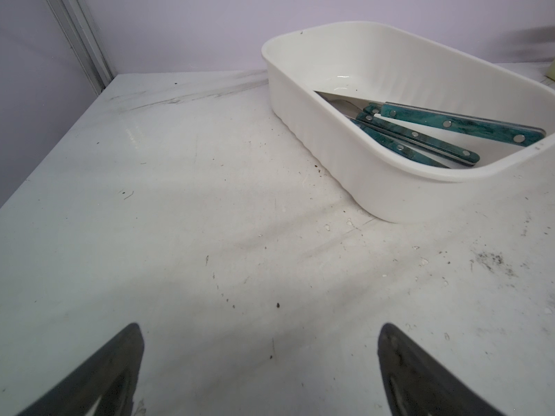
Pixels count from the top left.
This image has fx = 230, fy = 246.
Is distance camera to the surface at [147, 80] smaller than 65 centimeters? yes
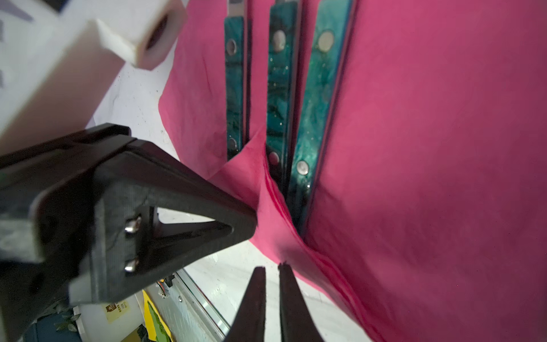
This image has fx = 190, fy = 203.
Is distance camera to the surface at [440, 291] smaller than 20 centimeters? yes
